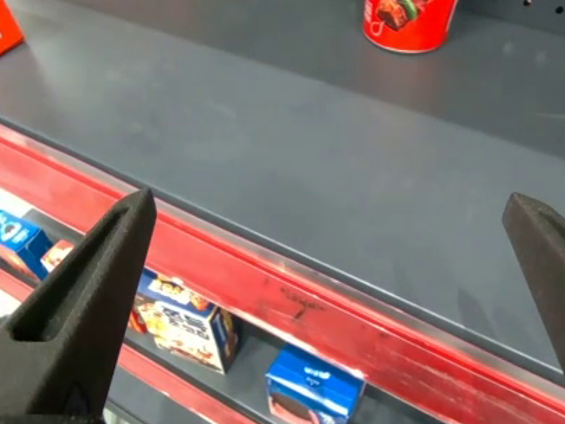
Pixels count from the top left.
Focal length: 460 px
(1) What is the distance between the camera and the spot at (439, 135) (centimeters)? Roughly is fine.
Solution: Around 32 centimeters
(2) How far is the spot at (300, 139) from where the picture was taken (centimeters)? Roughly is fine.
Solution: Around 32 centimeters
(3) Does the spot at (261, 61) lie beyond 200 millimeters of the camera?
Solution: Yes
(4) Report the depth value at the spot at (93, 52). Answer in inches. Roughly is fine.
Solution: Around 15 inches
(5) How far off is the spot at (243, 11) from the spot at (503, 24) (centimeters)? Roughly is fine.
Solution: Around 24 centimeters
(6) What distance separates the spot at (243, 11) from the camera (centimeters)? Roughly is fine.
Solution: Around 42 centimeters
